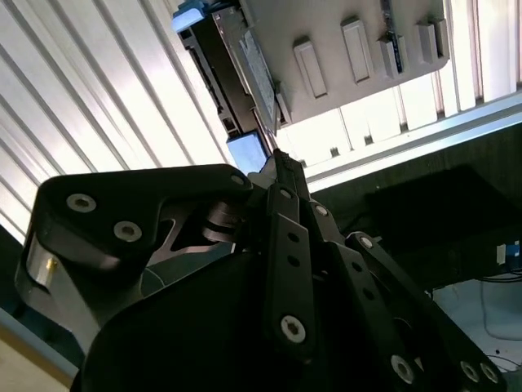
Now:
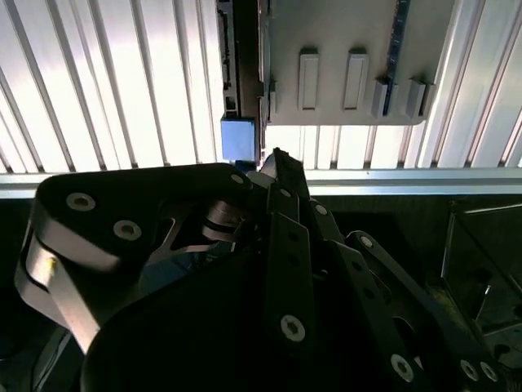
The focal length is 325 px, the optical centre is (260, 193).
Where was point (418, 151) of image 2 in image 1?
[455, 94]
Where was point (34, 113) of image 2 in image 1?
hidden
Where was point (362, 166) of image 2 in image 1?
[399, 130]
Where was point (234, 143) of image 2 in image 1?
[246, 158]
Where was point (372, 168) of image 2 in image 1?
[411, 129]
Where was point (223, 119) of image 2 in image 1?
[228, 140]
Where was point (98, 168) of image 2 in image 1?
hidden
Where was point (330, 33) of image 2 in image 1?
[315, 16]
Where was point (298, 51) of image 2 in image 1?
[291, 46]
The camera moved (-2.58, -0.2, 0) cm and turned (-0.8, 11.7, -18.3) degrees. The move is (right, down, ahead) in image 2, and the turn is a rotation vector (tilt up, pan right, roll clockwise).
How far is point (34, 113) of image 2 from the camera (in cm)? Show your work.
Match in image 1: hidden, so can't triangulate
Depth: about 35.8 cm
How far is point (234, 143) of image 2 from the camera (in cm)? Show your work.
Match in image 1: (246, 158)
Lens distortion: small
With the camera's turn undone = (246, 158) rotated by (0.8, -11.7, 18.3) degrees = (192, 139)
Shift in x = 192 - 234 = -42 px
Pixels from centre = 192 - 260 = -68 px
Depth = (focal length * move right - pixels from centre * move ahead) / shift = (325 * (-2.58) - (-68) * 0) / (-42) = (-838.5 - 0) / (-42) = -838.5 / (-42) = 20.0 cm
